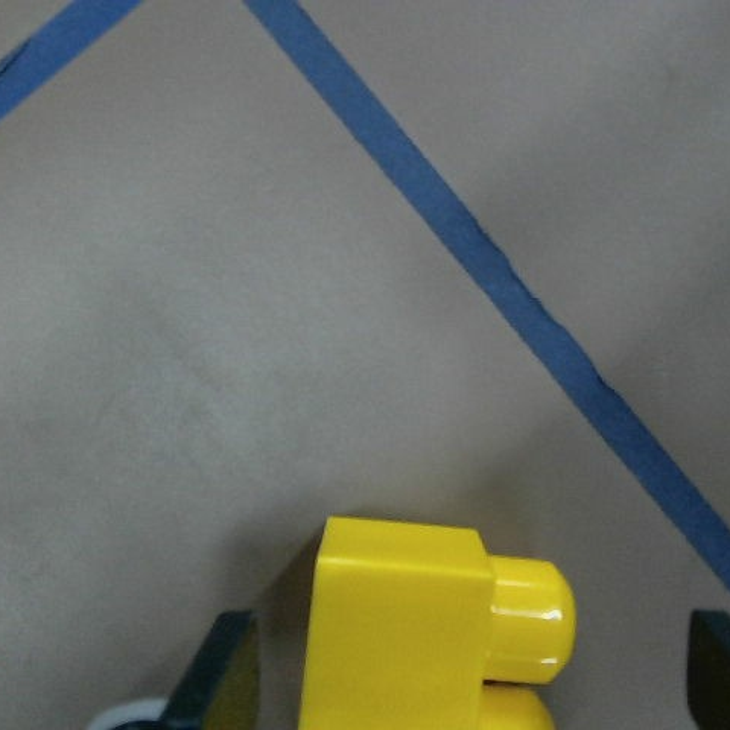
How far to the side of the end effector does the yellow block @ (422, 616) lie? Left: 0.5 in.
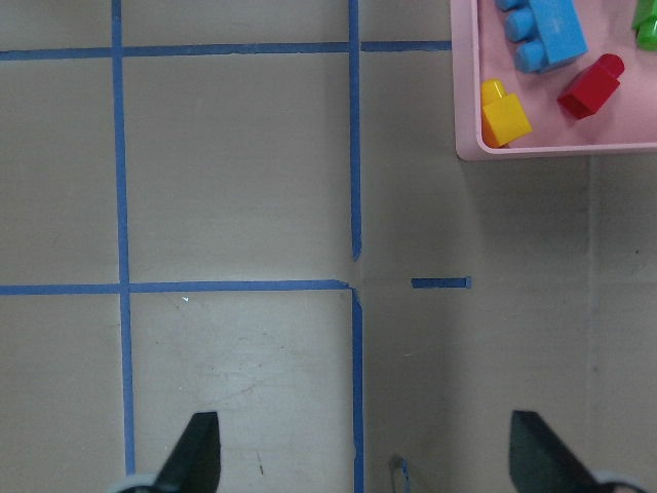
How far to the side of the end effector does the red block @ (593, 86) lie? Right: 9.1 in.
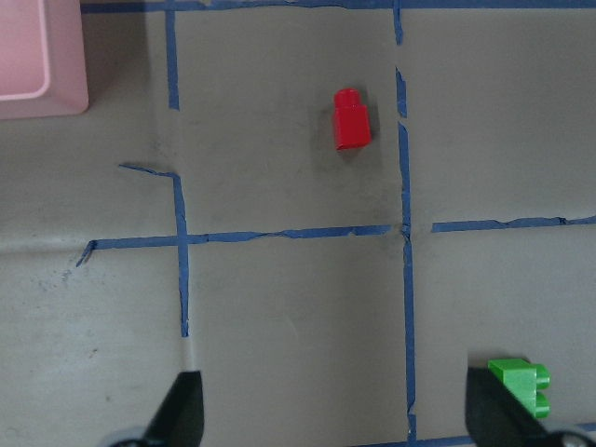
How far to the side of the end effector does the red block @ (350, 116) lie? Right: 1.5 in.
